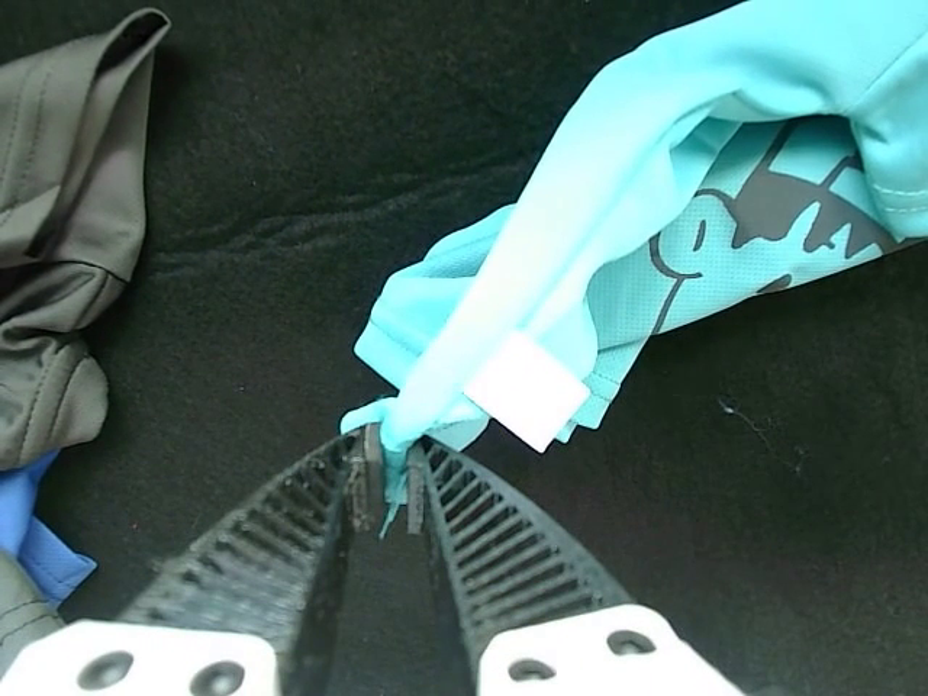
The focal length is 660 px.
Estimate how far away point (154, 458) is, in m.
0.232
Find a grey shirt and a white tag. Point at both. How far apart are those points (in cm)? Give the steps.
Grey shirt: at (58, 219), depth ≈ 20.5 cm
White tag: at (521, 389), depth ≈ 12.9 cm
Gap in the image plane ≈ 14.3 cm
Depth gap = 20.5 − 12.9 = 7.6 cm
Total distance = √(gap in the image plane² + depth gap²) = √(14.3² + 7.6²) = 16.2 cm
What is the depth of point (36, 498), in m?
0.235
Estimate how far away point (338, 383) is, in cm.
22.4
